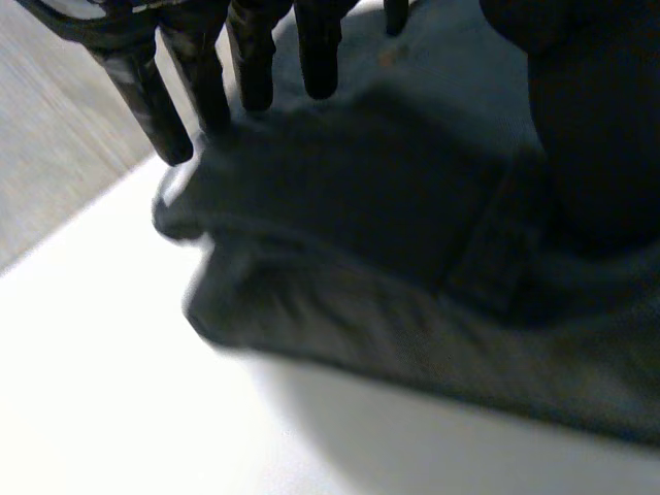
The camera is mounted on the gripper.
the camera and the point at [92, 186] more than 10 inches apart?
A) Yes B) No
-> A)
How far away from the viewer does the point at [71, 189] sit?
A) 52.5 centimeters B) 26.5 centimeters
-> A)
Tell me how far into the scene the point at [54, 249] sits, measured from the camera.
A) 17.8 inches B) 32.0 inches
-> A)
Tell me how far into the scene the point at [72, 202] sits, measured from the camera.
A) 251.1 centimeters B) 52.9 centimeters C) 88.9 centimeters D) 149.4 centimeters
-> B)
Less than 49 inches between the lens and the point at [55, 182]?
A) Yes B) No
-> A)
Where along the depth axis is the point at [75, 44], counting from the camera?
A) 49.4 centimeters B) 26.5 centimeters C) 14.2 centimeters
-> A)
